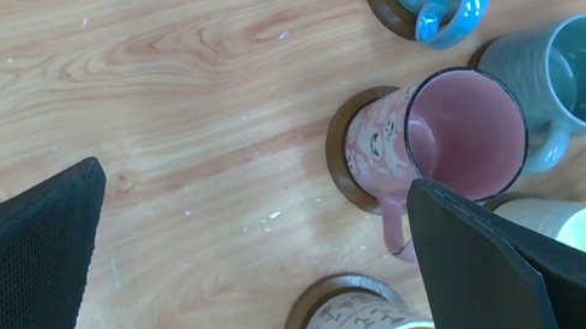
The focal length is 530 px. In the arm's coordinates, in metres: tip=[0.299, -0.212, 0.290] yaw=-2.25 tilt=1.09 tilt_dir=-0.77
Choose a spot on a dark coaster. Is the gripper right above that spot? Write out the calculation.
Dark coaster: pixel (357, 196)
Where the gripper would land: (198, 209)
Error right in the picture ≈ 0.129 m
Error up in the picture ≈ 0.013 m
Picture right, in the arm's axes = (cos(yaw), sin(yaw)) = (cos(-2.25), sin(-2.25)) = (-0.628, -0.778)
Picture up, in the arm's axes = (-sin(yaw), cos(yaw)) = (0.778, -0.628)
Move = error right × picture right + error up × picture up = 0.129 × (-0.628, -0.778) + 0.013 × (0.778, -0.628) = (-0.071, -0.109) m
Target = tip + move = (0.299, -0.212) + (-0.071, -0.109) = (0.228, -0.321) m
Distance to move = √((-0.071)² + (-0.109)²) = 0.130 m
Lined up (within 0.02 m)? 0.130 ≥ 0.02, so no
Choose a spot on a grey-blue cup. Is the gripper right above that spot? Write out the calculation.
Grey-blue cup: pixel (572, 62)
Where the gripper would land: (198, 209)
Error right in the picture ≈ 0.312 m
Error up in the picture ≈ 0.128 m
Picture right, in the arm's axes = (cos(yaw), sin(yaw)) = (cos(-2.25), sin(-2.25)) = (-0.628, -0.778)
Picture up, in the arm's axes = (-sin(yaw), cos(yaw)) = (0.778, -0.628)
Move = error right × picture right + error up × picture up = 0.312 × (-0.628, -0.778) + 0.128 × (0.778, -0.628) = (-0.096, -0.323) m
Target = tip + move = (0.299, -0.212) + (-0.096, -0.323) = (0.203, -0.535) m
Distance to move = √((-0.096)² + (-0.323)²) = 0.337 m
Lined up (within 0.02 m)? 0.337 ≥ 0.02, so no
